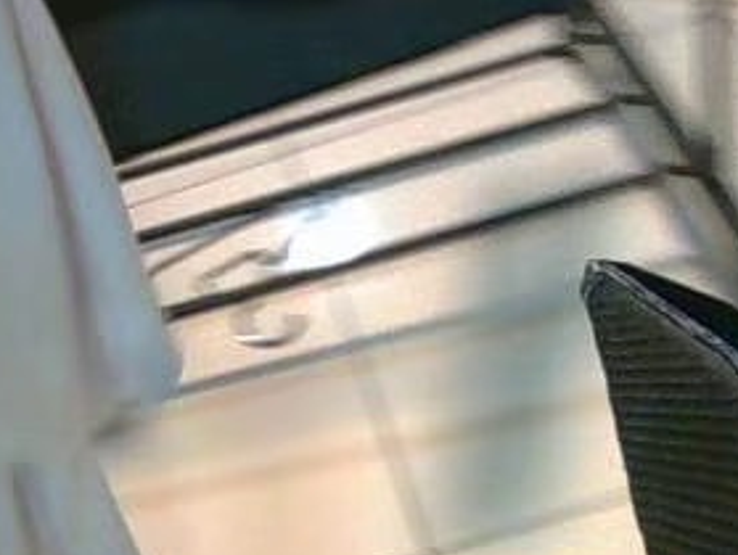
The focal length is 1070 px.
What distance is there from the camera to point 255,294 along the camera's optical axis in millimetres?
1119

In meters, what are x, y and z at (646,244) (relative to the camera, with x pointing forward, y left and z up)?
(1.057, -0.251, 0.033)

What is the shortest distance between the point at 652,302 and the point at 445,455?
0.883 m

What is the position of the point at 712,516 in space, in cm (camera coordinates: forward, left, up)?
(9.4, -2.6, -1.9)

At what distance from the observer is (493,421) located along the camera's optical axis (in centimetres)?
98.3

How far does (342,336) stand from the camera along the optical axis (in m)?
1.064

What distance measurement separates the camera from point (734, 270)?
101.8cm

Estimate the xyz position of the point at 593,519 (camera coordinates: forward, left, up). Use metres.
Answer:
(0.924, -0.172, -0.188)

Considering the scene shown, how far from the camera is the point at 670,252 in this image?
1.048 m

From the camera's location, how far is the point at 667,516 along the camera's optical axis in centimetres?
10.1

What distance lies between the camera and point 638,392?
0.106 metres

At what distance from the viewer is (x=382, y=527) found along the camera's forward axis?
943mm

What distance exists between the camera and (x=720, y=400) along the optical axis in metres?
0.094
